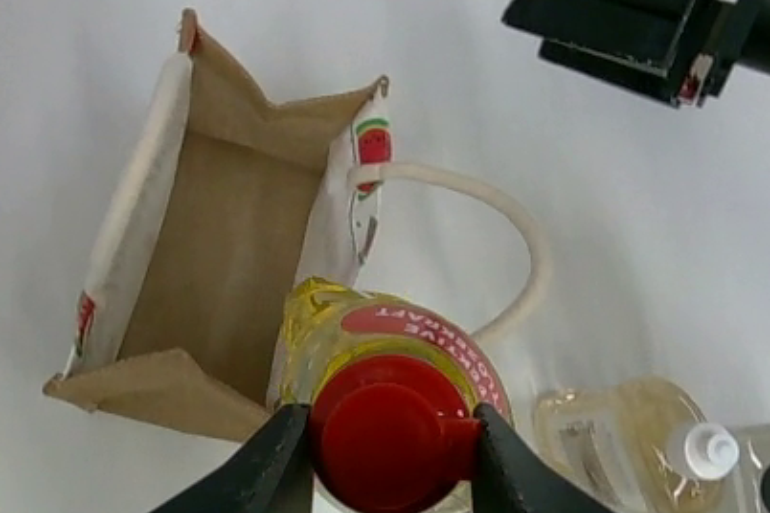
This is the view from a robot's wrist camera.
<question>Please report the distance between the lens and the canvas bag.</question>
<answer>around 21.5 inches</answer>
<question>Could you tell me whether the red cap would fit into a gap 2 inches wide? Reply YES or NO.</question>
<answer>YES</answer>
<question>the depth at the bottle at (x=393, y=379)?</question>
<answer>around 5.2 inches</answer>
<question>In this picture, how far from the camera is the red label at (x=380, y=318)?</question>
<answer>around 6.5 inches</answer>
